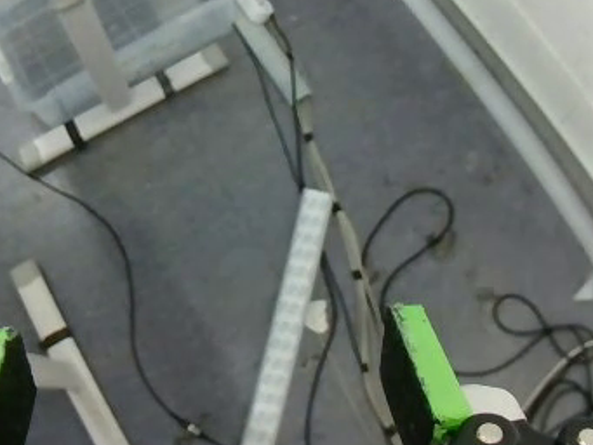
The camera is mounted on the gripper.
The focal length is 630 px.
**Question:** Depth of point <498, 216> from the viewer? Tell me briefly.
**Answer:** Estimated at 1.29 metres.

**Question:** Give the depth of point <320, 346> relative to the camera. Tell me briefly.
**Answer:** Roughly 1.22 metres.

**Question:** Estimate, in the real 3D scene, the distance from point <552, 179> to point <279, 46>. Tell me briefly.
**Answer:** Around 0.67 metres, point to point.

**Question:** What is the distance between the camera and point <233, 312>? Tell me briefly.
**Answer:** Roughly 1.23 metres.

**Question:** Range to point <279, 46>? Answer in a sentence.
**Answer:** It's 1.36 metres away.

